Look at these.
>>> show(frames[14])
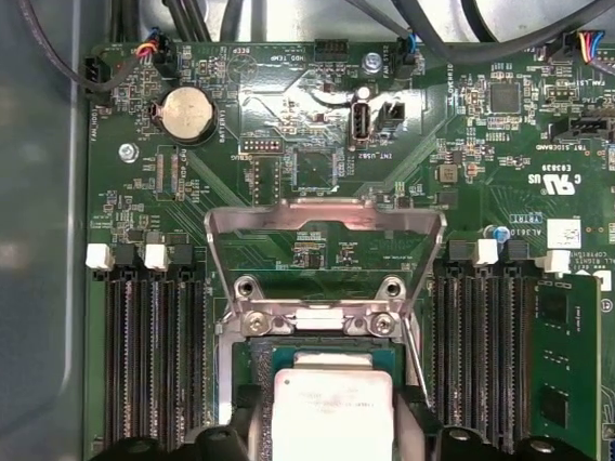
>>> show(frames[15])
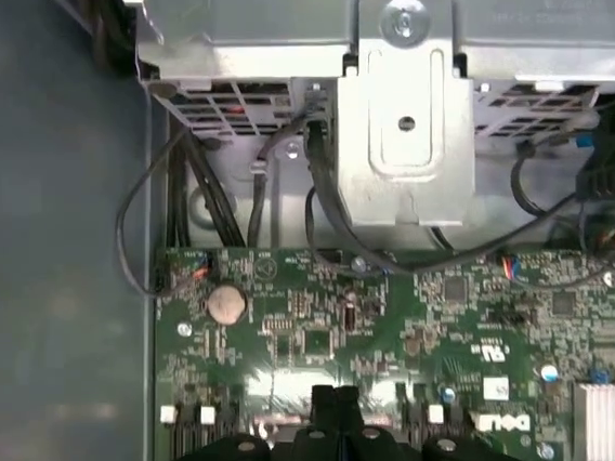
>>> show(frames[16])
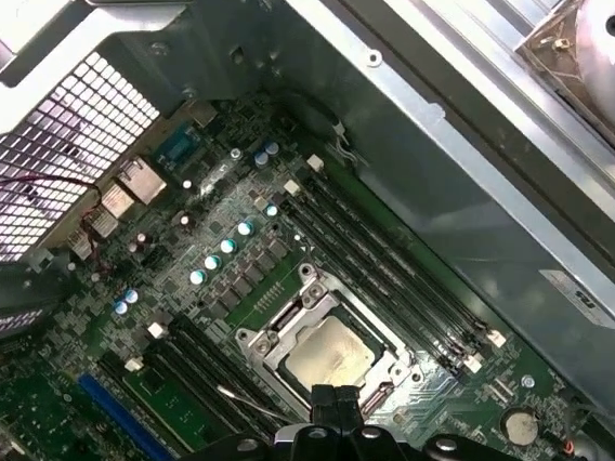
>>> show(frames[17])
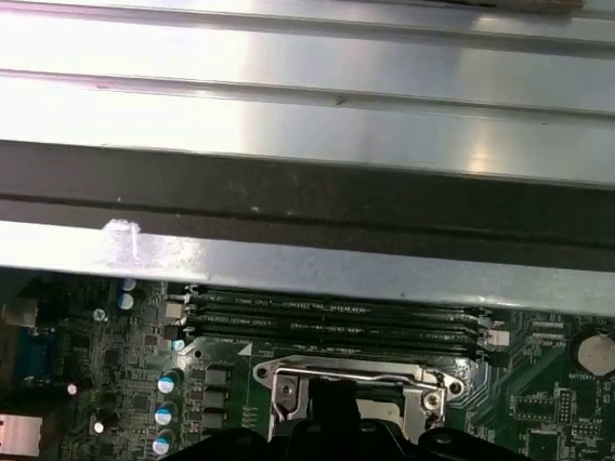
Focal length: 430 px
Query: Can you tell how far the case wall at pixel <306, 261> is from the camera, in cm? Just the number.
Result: 6.2
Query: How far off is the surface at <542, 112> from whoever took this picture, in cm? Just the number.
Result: 23.9
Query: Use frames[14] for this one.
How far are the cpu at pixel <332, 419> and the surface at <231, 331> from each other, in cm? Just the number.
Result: 4.9
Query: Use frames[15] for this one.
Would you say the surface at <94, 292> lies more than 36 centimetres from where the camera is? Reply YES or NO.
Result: NO
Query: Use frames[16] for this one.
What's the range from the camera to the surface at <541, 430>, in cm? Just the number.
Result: 26.3
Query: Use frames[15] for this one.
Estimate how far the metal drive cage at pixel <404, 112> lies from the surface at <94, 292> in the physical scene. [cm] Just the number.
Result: 13.9
